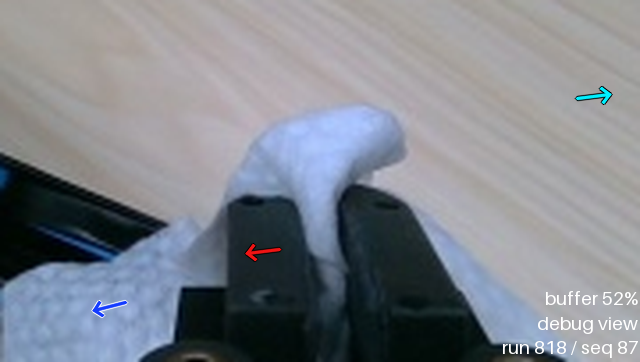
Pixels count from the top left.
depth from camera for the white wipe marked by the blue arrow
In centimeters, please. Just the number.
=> 9.7
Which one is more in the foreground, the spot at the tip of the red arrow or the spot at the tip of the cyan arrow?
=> spot at the tip of the red arrow
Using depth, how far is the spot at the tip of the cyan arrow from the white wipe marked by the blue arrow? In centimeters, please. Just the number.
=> 18.6
